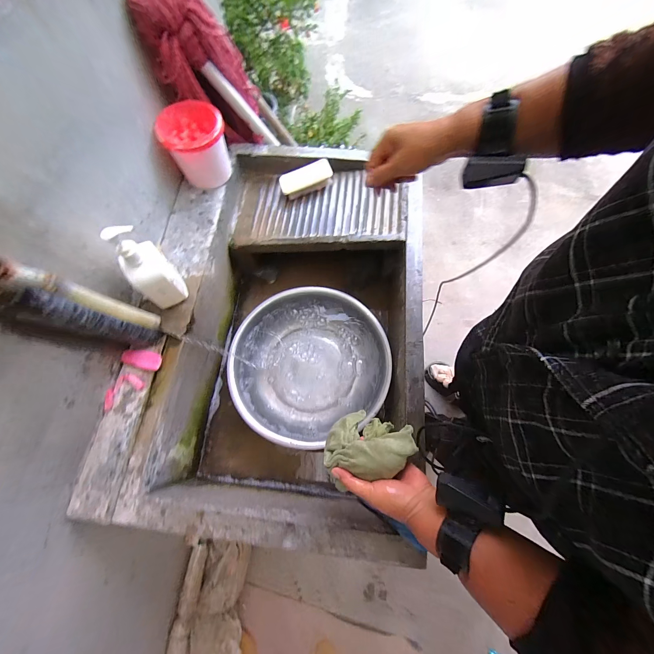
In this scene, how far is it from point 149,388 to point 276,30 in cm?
138.3

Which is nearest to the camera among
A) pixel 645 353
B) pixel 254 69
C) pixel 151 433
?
pixel 645 353

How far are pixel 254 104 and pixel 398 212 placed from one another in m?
0.474

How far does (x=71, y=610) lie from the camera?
626mm

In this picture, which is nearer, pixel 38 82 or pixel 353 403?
pixel 38 82

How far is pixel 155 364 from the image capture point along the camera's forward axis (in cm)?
54.1

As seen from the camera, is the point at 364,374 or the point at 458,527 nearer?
the point at 458,527

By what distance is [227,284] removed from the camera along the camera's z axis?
29.44 inches

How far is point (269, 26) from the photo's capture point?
1.062 metres

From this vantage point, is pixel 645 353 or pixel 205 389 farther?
pixel 205 389

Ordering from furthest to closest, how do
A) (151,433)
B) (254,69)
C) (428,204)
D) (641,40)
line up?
(428,204) > (254,69) > (151,433) > (641,40)

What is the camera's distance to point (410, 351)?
1.814 ft

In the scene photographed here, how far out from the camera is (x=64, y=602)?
61.8cm

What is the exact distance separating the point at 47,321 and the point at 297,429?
18.91 inches

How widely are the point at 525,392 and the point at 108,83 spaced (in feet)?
2.513

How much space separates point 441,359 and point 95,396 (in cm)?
117.8

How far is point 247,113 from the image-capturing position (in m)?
0.682

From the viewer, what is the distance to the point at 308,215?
71.5 cm

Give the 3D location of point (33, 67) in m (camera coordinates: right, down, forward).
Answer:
(-0.384, -0.340, 0.364)

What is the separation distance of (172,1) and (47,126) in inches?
13.69

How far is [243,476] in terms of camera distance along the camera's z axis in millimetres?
680

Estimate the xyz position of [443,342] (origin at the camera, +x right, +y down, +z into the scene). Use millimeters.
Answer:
(533, 71, 1266)

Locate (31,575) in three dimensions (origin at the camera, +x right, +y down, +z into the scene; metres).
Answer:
(-0.641, 0.538, 0.601)
